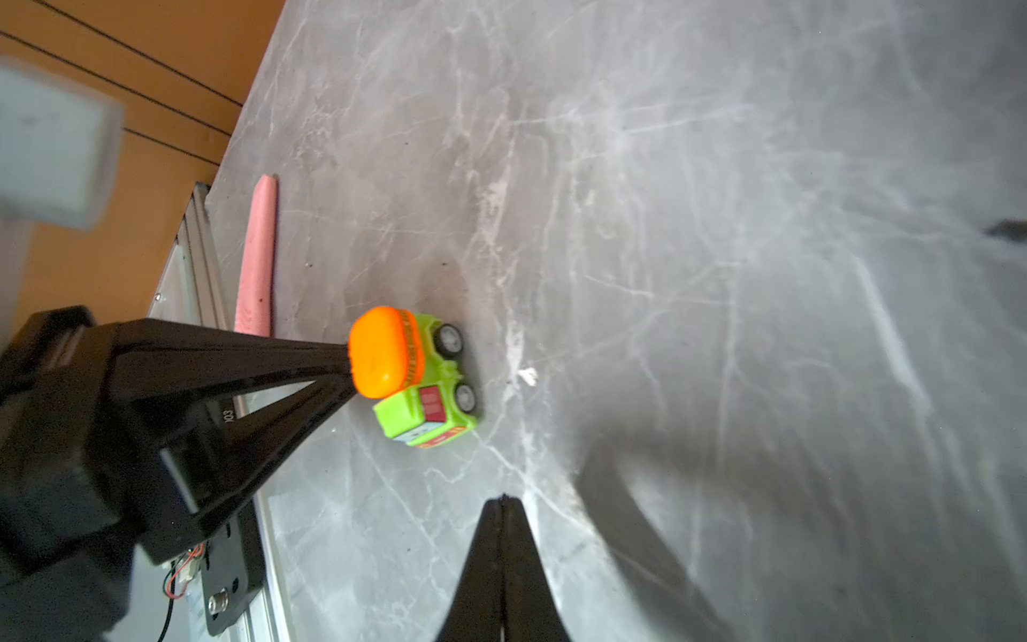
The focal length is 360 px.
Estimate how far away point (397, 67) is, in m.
0.204
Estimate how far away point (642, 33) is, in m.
0.120
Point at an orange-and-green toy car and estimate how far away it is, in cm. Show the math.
Pixel: (404, 349)
Endpoints: (357, 388), (457, 364)
Size in pixels = √((457 - 357)² + (388 - 364)²) = 103 px
Real size ≈ 3.6 cm
Distance from the camera = focal length × real size / size in pixels = 360 × 3.6 / 103 = 12.6 cm
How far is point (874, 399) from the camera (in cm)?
7.8
